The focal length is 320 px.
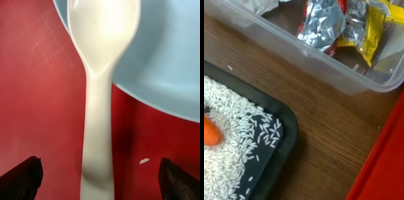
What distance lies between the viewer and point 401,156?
33.5cm

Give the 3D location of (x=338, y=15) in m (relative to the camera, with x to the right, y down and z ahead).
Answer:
(0.032, -0.079, 0.290)

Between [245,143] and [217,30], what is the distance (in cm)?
11.7

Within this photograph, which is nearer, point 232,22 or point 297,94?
point 232,22

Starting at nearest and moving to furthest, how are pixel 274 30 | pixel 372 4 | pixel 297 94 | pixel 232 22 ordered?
pixel 274 30 → pixel 372 4 → pixel 232 22 → pixel 297 94

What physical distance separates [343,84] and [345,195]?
111 millimetres

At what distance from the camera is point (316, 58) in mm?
252

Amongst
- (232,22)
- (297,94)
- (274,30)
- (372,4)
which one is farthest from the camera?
(297,94)

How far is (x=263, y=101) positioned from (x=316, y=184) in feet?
0.317

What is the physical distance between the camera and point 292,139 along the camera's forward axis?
30.0 centimetres

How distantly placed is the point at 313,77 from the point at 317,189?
11.2 cm

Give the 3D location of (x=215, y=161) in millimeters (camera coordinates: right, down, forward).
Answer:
(-80, 55, 306)

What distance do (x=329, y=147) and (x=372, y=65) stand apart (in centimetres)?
9.5

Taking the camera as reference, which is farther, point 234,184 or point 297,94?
point 297,94

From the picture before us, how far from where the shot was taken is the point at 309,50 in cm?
24.6

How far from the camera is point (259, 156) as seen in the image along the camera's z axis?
314 mm

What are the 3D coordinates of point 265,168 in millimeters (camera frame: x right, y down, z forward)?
(-36, 64, 314)

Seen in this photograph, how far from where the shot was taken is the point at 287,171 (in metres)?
0.319

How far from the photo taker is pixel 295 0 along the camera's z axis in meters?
0.337

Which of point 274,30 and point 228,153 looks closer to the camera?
point 274,30

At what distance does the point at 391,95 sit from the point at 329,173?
10.6cm

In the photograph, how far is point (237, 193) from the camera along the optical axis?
0.306 meters

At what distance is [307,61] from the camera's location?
28.3 cm
